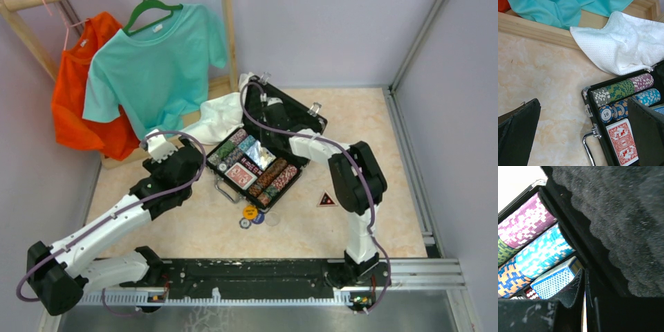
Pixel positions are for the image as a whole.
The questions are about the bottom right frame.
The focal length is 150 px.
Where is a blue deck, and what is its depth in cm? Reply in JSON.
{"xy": [554, 282], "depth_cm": 15.9}
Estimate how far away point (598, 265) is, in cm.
16.5
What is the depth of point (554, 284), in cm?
15.9
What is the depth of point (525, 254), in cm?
17.3
